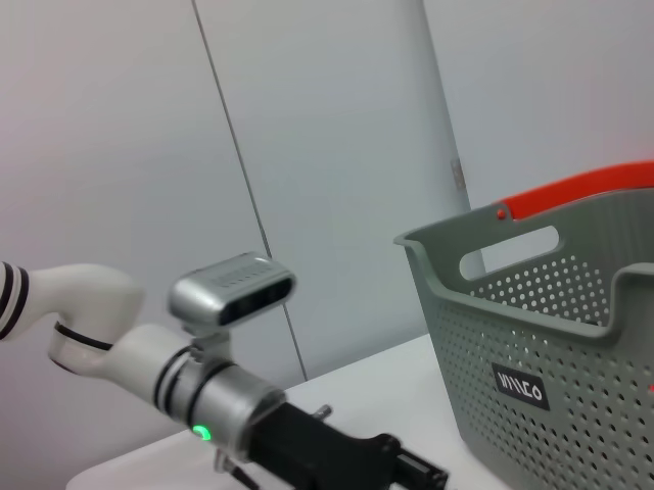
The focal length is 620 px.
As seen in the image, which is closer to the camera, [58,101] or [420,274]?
[420,274]

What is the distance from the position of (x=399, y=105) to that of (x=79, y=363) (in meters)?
0.548

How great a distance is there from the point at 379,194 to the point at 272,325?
0.237 meters

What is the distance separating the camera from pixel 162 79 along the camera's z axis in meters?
0.773

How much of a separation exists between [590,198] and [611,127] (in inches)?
3.05

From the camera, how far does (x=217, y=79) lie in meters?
0.793

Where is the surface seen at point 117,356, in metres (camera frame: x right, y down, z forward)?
(-0.173, 0.087, 0.498)

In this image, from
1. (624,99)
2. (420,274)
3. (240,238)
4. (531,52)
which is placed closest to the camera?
(420,274)

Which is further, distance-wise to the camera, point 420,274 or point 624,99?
point 624,99

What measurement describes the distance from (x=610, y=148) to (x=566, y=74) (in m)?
0.093

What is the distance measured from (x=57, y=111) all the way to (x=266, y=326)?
37.2cm

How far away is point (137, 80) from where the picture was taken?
0.764 m

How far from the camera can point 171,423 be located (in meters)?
0.800

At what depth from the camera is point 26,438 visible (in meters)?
0.753

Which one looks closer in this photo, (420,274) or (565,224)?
(420,274)

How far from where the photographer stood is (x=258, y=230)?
0.831m

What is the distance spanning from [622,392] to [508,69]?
50.1 centimetres

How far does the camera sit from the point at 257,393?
0.452m

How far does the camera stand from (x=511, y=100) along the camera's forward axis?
74.3 cm

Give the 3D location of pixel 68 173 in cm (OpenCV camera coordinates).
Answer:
(-31.8, -9.1, 75.1)

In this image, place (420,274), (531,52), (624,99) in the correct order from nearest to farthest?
1. (420,274)
2. (624,99)
3. (531,52)

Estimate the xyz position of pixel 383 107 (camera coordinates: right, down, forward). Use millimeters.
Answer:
(70, -196, 862)

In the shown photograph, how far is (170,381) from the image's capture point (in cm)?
47.2
